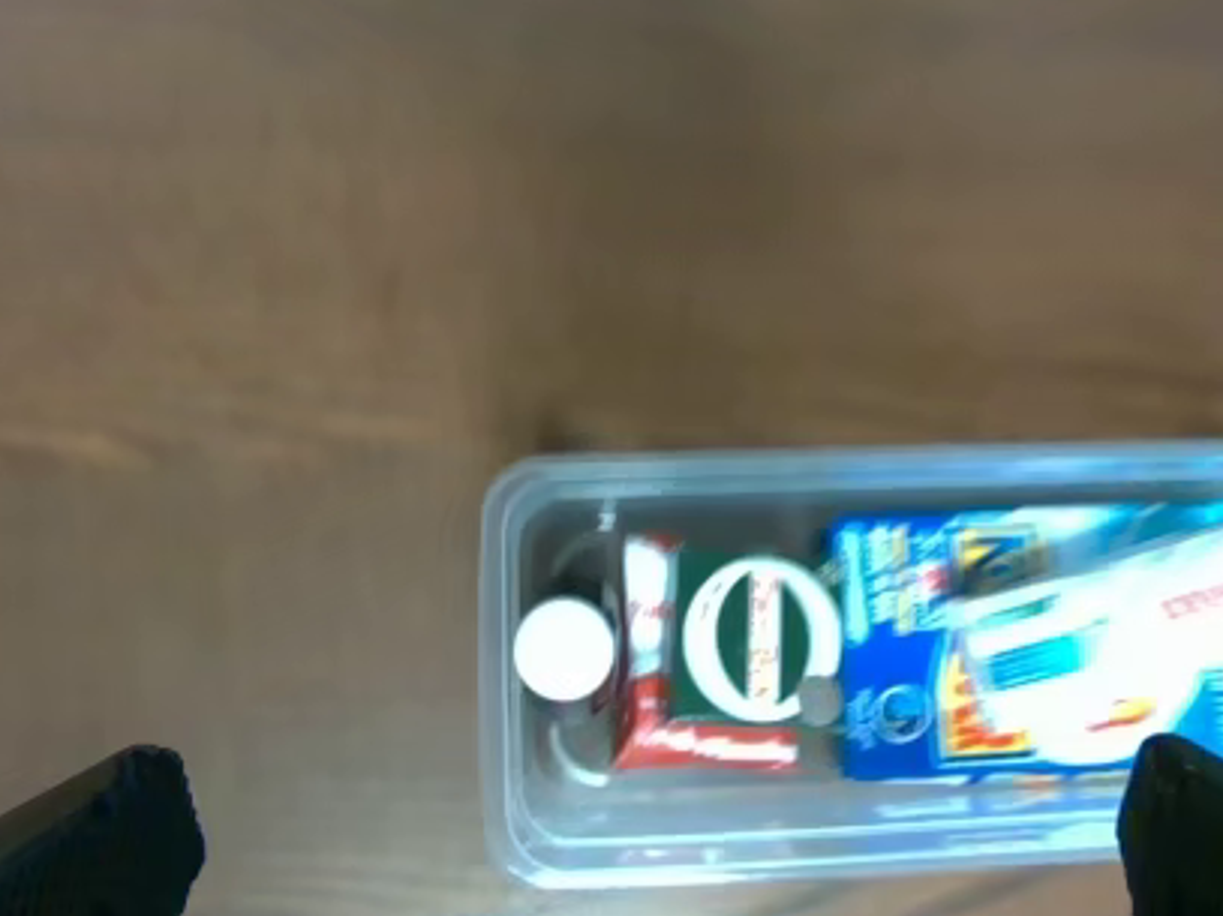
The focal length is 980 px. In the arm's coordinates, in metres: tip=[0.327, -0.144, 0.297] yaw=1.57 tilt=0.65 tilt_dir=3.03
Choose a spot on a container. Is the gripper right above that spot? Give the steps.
Container: at (590, 824)
Spot straight below the gripper: (572, 687)
Gap right in the image ≈ 0.012 m
Gap up in the image ≈ -0.059 m
Image right, in the arm's axes = (cos(yaw), sin(yaw)) = (cos(1.57), sin(1.57)) = (0.001, 1.000)
Image up, in the arm's axes = (-sin(yaw), cos(yaw)) = (-1.000, 0.001)
Move = gap right × image right + gap up × image up = 0.012 × (0.001, 1.000) + (-0.059) × (-1.000, 0.001) = (0.059, 0.012) m
Goal = tip + move = (0.327, -0.144) + (0.059, 0.012) = (0.386, -0.132) m
Length of the move = √(0.059² + 0.012²) = 0.060 m
Lined up (within 0.02 m)? 0.060 ≥ 0.02, so no
